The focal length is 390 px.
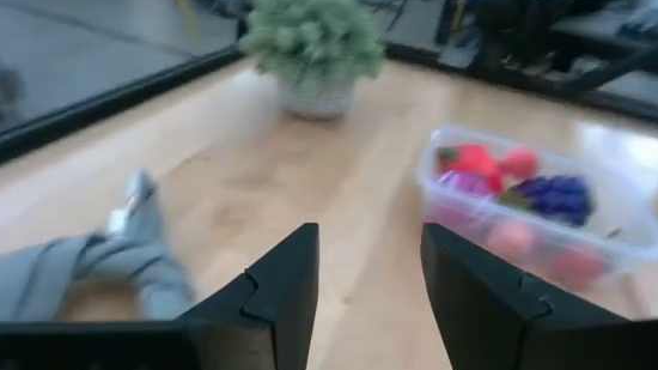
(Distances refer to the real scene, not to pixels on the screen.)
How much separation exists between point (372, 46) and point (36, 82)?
251.6 centimetres

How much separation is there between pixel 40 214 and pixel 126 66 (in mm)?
2655

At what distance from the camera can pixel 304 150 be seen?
39.6cm

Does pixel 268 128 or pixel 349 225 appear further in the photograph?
pixel 268 128

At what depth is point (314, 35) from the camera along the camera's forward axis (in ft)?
1.22

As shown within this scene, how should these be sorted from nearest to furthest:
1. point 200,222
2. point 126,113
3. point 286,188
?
1. point 200,222
2. point 286,188
3. point 126,113

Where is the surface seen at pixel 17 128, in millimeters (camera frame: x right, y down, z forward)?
(-267, -48, 334)

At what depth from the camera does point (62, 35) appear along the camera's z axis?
112.94 inches

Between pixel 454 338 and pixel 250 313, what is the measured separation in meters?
0.05

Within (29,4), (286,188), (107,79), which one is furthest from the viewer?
(29,4)

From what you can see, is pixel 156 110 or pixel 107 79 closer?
pixel 156 110

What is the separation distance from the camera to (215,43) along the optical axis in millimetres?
3019

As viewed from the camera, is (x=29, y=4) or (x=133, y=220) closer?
(x=133, y=220)

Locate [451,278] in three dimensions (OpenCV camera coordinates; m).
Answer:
(0.027, 0.020, 0.084)

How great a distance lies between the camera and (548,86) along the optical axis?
636mm

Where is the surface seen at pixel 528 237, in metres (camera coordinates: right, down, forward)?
(0.142, 0.038, 0.273)

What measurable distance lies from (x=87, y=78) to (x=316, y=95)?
2.46 meters

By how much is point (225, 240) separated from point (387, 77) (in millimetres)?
430

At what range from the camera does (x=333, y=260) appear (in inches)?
10.90

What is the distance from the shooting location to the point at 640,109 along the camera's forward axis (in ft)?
2.02

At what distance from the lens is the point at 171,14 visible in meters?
3.55

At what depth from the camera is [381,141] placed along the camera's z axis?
431 millimetres

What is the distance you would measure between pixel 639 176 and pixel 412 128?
0.882ft
